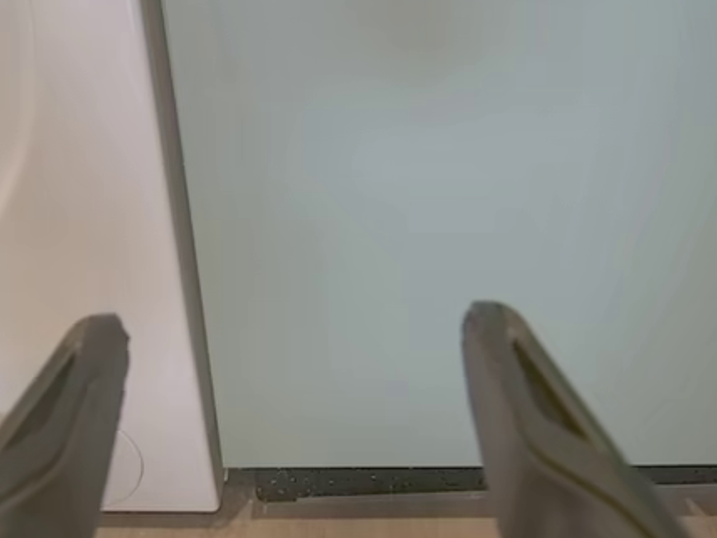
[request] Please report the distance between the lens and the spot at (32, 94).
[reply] About 0.494 m
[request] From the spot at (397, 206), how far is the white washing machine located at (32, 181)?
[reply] About 0.236 m
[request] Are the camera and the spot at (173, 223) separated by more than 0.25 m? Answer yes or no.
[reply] Yes
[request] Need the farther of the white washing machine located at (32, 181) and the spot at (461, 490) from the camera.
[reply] The spot at (461, 490)
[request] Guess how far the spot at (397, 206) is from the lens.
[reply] About 0.537 m
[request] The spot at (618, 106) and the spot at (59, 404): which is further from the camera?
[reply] The spot at (618, 106)
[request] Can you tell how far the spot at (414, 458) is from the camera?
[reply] About 0.667 m
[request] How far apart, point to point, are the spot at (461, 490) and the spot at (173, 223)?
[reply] About 0.382 m
